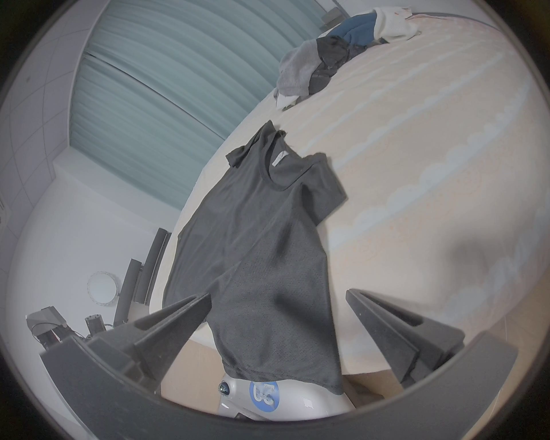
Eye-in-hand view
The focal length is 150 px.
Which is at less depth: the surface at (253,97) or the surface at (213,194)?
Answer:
Going with the surface at (213,194).
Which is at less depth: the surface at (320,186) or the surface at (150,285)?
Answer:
Going with the surface at (320,186).
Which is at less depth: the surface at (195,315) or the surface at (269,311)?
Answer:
Going with the surface at (195,315).
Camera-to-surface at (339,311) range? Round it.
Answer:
I'd say 0.08 m.
